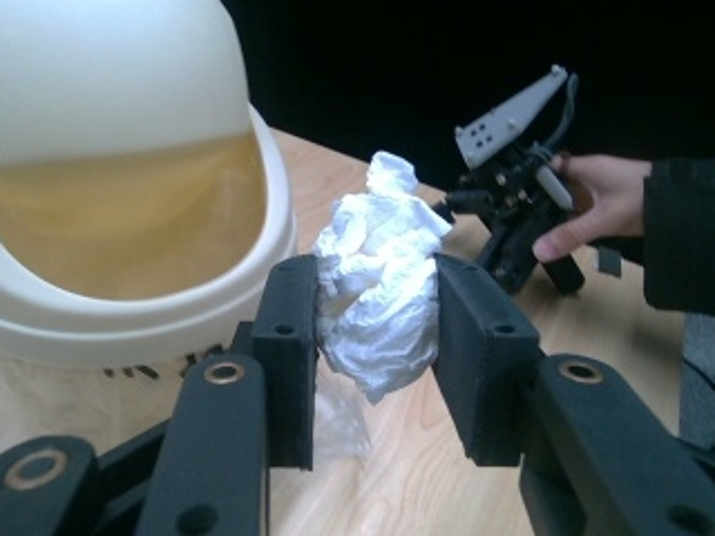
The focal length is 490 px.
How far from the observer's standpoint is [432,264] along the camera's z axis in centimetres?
9.8

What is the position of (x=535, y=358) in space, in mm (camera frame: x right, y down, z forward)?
(27, 14, 75)

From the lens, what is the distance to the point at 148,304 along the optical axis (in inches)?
5.67

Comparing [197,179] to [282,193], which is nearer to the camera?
[282,193]

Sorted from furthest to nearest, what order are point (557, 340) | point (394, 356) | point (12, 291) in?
point (557, 340)
point (12, 291)
point (394, 356)

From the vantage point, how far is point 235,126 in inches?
6.93

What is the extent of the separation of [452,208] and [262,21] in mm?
551

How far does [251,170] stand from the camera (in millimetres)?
212

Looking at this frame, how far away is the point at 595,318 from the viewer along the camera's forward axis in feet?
1.336

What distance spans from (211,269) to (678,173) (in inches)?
11.63

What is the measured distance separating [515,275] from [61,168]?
0.286 m

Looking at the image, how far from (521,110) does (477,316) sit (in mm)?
298

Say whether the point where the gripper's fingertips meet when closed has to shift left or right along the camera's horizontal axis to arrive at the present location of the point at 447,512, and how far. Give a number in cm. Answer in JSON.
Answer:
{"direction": "right", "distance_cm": 4.4}

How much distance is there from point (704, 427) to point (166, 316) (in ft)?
4.682

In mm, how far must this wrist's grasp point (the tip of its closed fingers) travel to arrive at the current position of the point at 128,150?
98

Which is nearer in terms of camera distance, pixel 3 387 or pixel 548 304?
pixel 3 387

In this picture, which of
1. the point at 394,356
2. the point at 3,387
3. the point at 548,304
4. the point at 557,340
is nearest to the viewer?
the point at 394,356

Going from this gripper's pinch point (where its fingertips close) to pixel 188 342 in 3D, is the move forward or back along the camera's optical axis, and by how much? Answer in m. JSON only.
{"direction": "forward", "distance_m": 0.042}

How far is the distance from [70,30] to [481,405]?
150 mm

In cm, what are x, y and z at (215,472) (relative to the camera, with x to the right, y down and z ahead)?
(-1.5, 2.2, 5.1)

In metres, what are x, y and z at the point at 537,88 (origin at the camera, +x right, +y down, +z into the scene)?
(0.123, -0.124, 0.340)

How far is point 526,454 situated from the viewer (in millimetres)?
77

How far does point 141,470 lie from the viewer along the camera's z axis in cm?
6.5

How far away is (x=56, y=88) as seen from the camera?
13.6 centimetres

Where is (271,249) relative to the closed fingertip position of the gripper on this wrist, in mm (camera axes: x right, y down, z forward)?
(-34, -13, 61)

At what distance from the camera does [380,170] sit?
0.111 meters
